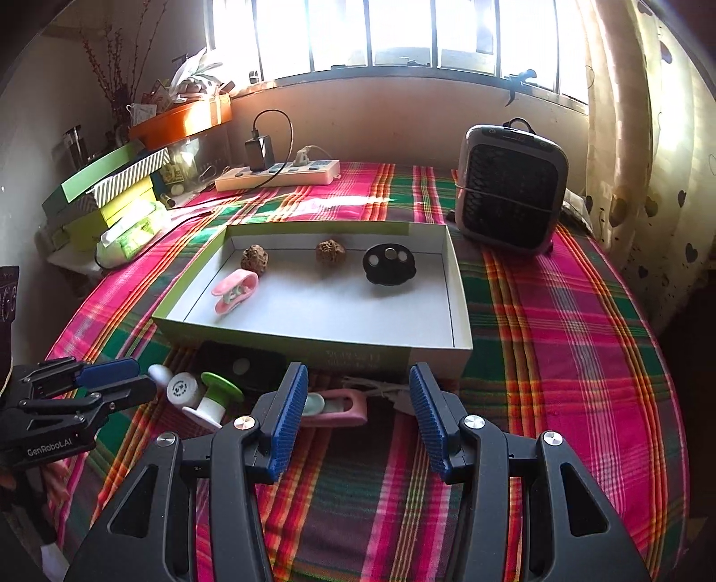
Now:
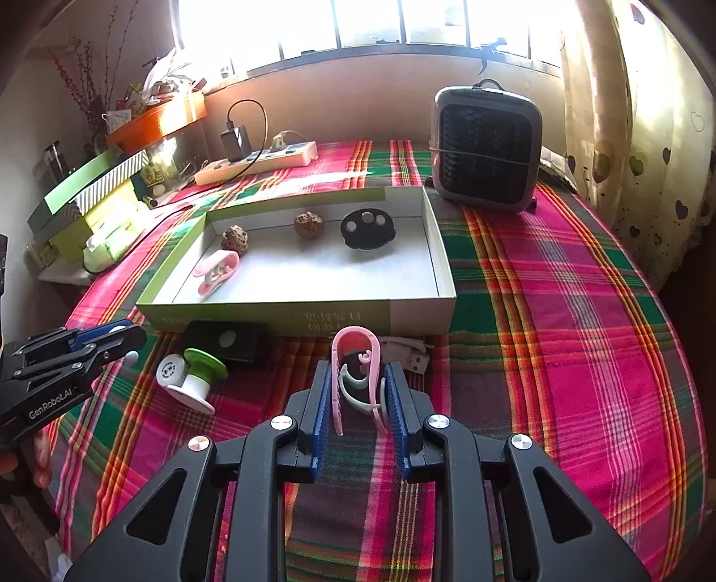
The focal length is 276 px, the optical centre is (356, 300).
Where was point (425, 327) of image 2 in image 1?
[439, 373]
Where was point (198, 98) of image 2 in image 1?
[225, 101]
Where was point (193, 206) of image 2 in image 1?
[211, 213]
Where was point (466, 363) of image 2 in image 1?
[474, 408]
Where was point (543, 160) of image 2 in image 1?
[563, 203]
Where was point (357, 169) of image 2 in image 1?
[379, 194]
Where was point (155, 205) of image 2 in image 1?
[172, 205]
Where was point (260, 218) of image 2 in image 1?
[281, 239]
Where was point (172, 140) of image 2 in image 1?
[195, 141]
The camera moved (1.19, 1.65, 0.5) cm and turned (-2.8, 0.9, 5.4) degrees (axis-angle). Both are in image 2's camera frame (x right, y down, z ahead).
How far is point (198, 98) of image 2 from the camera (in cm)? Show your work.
Same point in image 1: (225, 101)
Lens distortion: too large to triangulate
Estimated depth ≈ 45.3 cm
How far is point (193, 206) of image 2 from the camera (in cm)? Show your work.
Same point in image 1: (211, 213)
Lens distortion: too large to triangulate
Estimated depth ≈ 38.6 cm
